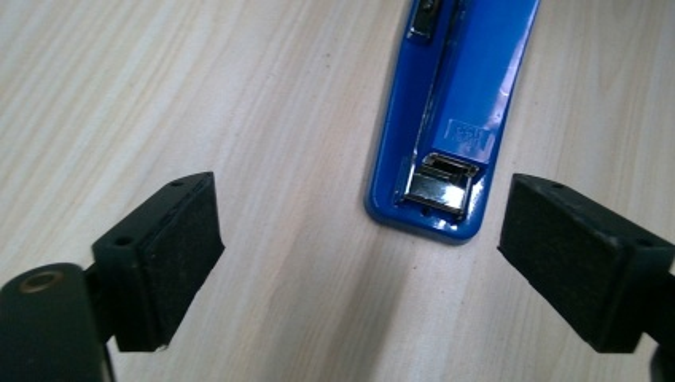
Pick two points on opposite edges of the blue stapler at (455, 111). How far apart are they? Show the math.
Physical size ~ 5.0 cm
Edge pixels: (390, 95), (504, 124)
Apparent size = sqrt((504 - 390)**2 + (124 - 95)**2) = 118 px
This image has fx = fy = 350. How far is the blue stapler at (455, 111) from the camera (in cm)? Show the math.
Distance = focal length * physical size / apparent size = 350 * 5.0 / 118 = 14.8 cm
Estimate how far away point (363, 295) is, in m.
0.141
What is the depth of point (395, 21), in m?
0.176
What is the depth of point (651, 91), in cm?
17.7
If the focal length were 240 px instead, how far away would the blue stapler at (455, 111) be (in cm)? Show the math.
Distance = focal length * physical size / apparent size = 240 * 5.0 / 118 = 10.2 cm
